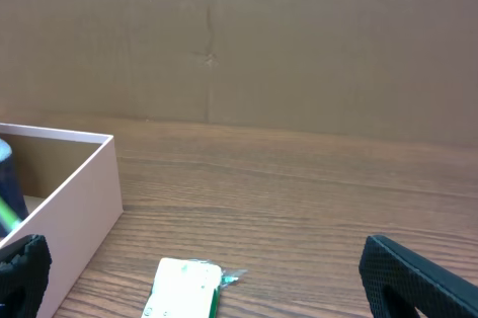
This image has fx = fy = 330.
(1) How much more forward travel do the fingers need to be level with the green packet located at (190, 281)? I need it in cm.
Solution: 13.2
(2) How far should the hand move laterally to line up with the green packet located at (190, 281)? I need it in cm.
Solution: left: 0.9
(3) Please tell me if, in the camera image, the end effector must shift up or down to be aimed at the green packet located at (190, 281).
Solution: down
